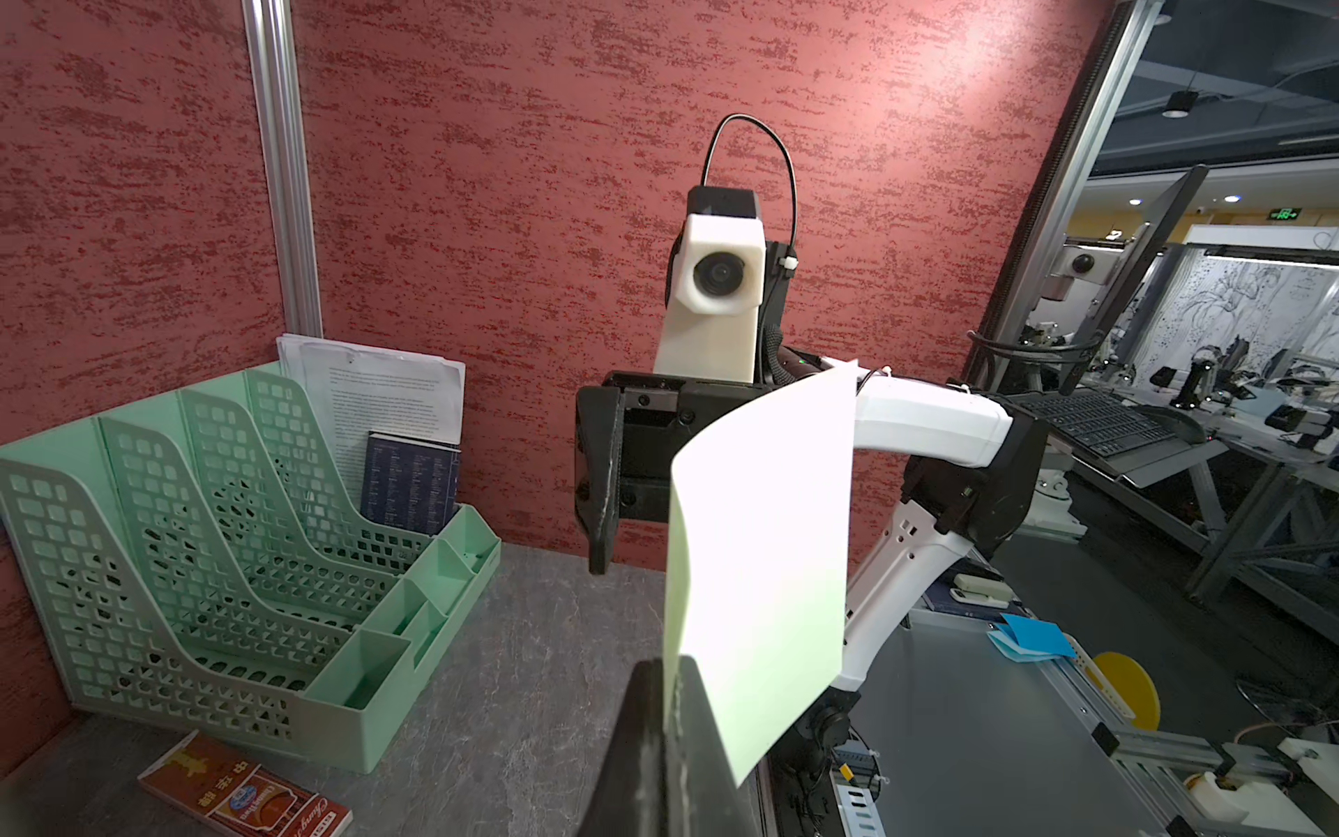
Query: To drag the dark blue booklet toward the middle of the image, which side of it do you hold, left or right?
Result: Right
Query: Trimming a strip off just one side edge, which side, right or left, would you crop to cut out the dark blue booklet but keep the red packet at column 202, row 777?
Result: Right
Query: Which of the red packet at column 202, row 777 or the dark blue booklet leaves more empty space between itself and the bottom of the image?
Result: The dark blue booklet
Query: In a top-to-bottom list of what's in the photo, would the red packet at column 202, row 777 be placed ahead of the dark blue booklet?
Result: No
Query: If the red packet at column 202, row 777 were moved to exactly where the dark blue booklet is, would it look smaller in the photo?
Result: Yes
